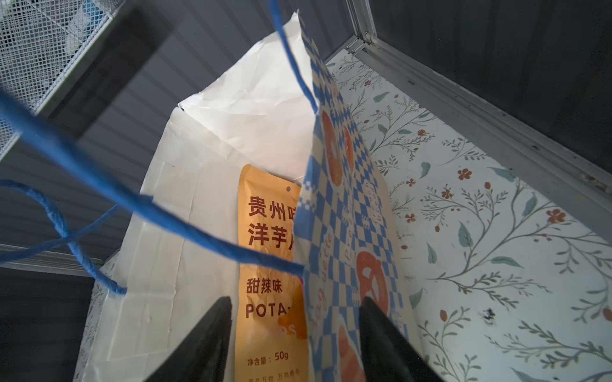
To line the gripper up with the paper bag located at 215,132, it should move 91 millimetres to the left and 26 millimetres up.
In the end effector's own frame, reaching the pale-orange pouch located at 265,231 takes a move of 32 millimetres to the left, 69 millimetres down and 139 millimetres forward.
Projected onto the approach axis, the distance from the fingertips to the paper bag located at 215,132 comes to 195 millimetres.
